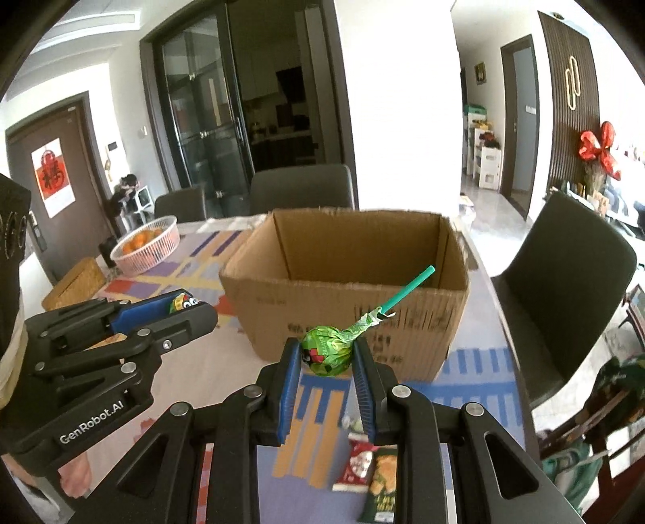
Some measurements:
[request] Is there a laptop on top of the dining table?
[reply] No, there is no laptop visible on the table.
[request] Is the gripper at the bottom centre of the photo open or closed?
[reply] The gripper is nearly closed, with its jaws held around a wrapped lollipop.
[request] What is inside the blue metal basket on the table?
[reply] The basket is pale pink or white plastic rather than blue metal, and it holds orange-coloured round items.
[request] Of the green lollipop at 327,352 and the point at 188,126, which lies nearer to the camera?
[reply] The nearer one is the green lollipop at 327,352.
